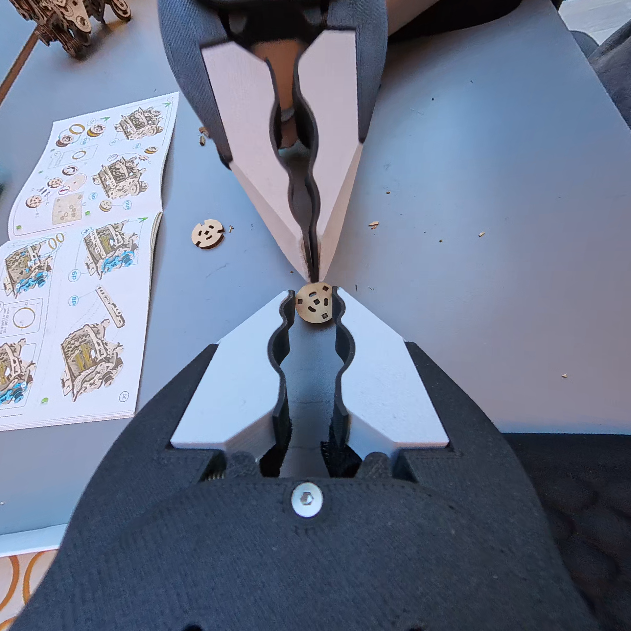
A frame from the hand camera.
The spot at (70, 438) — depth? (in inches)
I'd say 6.3 in.
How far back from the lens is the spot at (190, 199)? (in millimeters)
Depth: 213 mm.
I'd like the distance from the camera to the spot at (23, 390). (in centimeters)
About 17.5 cm.
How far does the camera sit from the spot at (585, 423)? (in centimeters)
Estimated at 12.3 cm.
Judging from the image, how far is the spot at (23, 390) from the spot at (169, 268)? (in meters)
Somewhere around 0.122 m.
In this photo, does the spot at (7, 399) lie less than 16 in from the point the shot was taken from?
Yes
